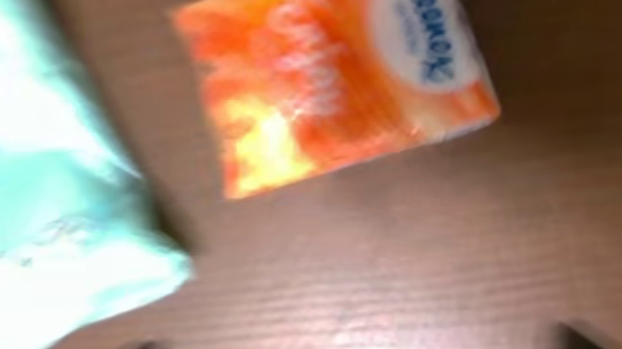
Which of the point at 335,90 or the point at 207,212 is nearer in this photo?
the point at 335,90

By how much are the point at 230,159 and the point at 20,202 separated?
6.9cm

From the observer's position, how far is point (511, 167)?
0.16 meters

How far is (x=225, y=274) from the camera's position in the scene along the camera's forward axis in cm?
17.9

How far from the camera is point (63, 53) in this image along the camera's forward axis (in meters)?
0.17

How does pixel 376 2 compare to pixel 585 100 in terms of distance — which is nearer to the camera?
pixel 376 2

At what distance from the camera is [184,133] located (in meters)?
0.18

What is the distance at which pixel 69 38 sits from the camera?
18.2 cm

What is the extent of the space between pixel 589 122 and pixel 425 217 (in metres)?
0.06

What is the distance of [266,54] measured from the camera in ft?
0.46

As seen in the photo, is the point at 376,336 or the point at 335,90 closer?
the point at 335,90

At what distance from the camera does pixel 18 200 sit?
0.16 m

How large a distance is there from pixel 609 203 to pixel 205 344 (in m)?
0.14

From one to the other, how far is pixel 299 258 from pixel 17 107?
97 millimetres

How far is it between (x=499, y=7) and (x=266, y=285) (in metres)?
0.11

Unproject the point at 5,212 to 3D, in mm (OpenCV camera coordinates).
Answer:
(-89, 11, 161)

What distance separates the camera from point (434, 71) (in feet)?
0.43

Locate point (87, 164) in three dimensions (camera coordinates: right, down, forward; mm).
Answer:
(-69, -3, 171)

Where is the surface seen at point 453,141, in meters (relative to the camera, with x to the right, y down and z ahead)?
(0.044, -0.010, 0.160)

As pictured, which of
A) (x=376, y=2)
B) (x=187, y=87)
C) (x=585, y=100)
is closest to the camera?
(x=376, y=2)

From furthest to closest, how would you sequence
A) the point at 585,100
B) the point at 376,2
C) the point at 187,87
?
1. the point at 187,87
2. the point at 585,100
3. the point at 376,2

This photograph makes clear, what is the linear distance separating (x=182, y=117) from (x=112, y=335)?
0.268ft

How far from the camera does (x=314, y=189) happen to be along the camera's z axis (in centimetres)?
17.1
